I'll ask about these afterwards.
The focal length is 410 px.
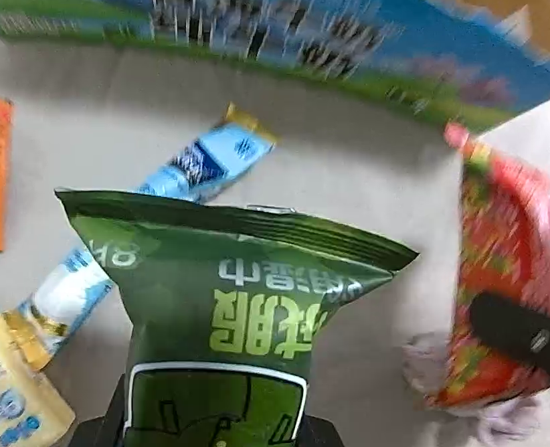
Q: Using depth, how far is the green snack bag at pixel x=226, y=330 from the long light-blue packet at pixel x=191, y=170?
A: 15.6 centimeters
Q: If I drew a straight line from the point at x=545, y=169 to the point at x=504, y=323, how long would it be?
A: 25.3 centimeters
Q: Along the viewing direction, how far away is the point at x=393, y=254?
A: 9.7 centimeters
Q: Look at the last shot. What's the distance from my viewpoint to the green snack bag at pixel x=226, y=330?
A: 7.9 centimeters
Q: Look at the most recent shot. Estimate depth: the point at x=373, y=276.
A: 9.5 centimeters
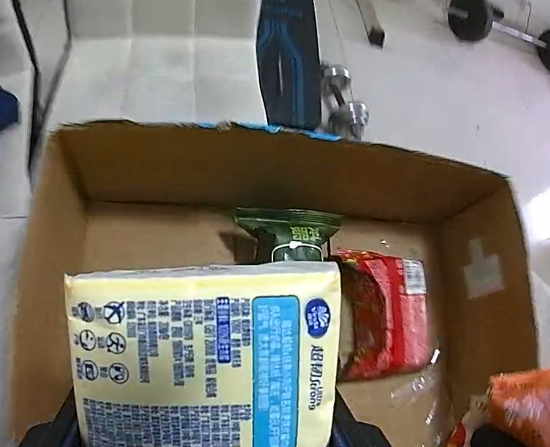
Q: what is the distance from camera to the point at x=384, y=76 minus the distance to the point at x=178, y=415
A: 133.7 centimeters
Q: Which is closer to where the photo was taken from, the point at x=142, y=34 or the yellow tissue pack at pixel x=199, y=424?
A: The yellow tissue pack at pixel x=199, y=424
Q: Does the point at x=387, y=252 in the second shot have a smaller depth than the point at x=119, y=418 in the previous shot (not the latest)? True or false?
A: False
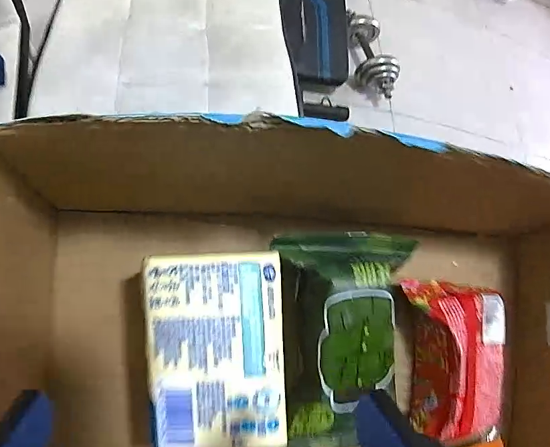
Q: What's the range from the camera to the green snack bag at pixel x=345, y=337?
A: 17.7 centimeters
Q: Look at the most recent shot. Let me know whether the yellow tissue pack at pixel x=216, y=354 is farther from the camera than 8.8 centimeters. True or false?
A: True
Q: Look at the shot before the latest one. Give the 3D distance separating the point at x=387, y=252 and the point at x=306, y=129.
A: 81.4 centimeters
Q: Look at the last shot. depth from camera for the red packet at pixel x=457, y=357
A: 19.6 centimeters
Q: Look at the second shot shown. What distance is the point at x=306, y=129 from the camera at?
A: 110.4 centimeters
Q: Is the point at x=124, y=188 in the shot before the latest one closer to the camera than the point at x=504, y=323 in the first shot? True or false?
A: False
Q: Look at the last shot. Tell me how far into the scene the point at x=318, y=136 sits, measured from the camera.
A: 13.4 centimeters
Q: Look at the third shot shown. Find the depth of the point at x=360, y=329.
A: 17.9 centimeters
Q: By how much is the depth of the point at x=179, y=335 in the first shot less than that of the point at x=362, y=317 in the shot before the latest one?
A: 22.2 centimeters
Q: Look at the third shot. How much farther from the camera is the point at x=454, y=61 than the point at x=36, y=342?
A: 107.1 centimeters
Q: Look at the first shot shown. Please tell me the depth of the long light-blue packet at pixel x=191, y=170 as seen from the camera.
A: 22.2 centimeters
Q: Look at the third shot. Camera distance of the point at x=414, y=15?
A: 125.4 centimeters
